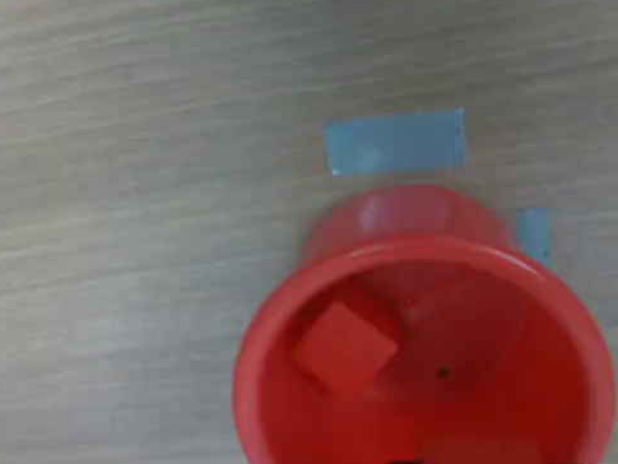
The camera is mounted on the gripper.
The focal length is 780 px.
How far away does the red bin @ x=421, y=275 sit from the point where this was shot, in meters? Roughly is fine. Approximately 0.26 meters.
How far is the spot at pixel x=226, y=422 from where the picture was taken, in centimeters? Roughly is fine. Approximately 29 centimeters.
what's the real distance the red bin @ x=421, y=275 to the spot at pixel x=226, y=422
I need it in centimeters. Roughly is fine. Approximately 9 centimeters.
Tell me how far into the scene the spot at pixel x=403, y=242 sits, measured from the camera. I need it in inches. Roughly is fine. Approximately 7 inches.
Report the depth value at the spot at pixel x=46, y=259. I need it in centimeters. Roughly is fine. Approximately 27 centimeters.
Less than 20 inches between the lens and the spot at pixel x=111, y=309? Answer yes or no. Yes.
